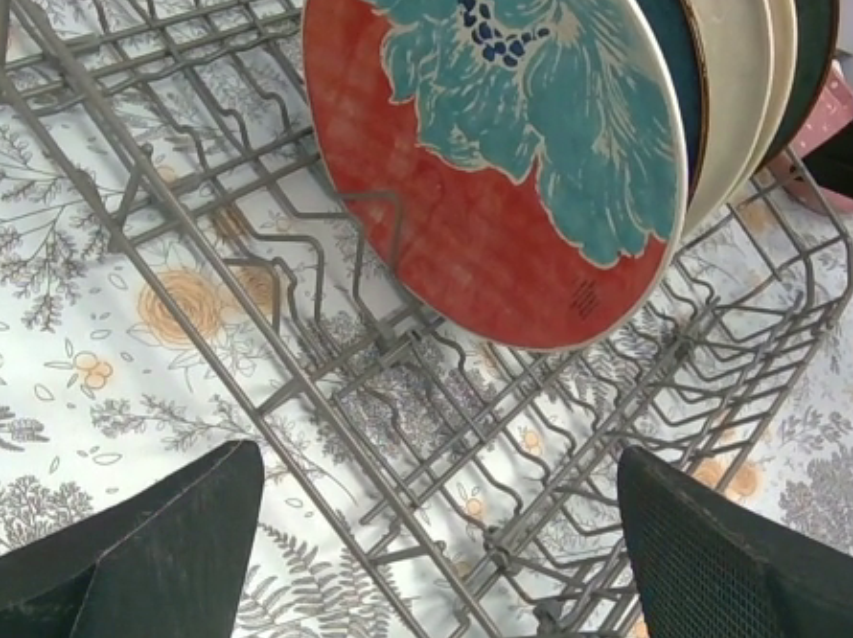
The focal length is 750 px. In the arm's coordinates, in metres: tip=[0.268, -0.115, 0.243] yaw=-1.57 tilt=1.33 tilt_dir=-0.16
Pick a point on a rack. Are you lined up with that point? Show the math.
Rack: at (135, 22)
Going straight down, the gripper lands at: (162, 580)
Gap right in the image ≈ -0.059 m
Gap up in the image ≈ 0.281 m
Image right, in the arm's axes = (cos(yaw), sin(yaw)) = (cos(-1.57), sin(-1.57)) = (0.001, -1.000)
Image up, in the arm's axes = (-sin(yaw), cos(yaw)) = (1.000, 0.001)
Move = gap right × image right + gap up × image up = -0.059 × (0.001, -1.000) + 0.281 × (1.000, 0.001) = (0.281, 0.059) m
Target = tip + move = (0.268, -0.115) + (0.281, 0.059) = (0.549, -0.056) m
Length of the move = √(0.281² + 0.059²) = 0.287 m
Lined up (within 0.02 m)? 0.287 ≥ 0.02, so no
